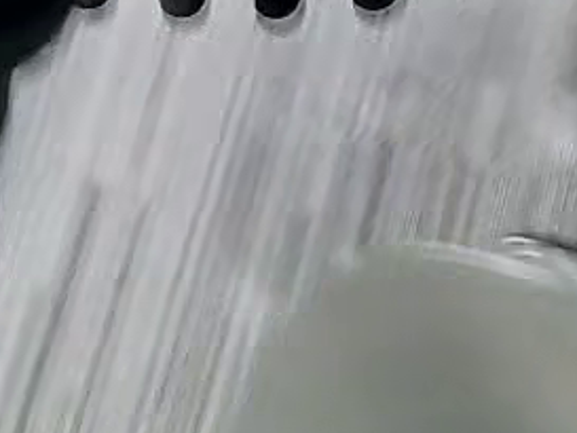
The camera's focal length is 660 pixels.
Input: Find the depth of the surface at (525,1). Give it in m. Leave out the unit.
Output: 0.628
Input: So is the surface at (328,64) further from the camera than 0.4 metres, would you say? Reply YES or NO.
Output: YES
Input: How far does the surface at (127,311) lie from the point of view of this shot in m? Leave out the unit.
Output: 0.746
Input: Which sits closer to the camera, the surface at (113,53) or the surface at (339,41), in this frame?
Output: surface at (339,41)
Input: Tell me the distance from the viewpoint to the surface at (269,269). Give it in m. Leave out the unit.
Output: 0.690
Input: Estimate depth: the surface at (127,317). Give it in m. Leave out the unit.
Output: 0.745
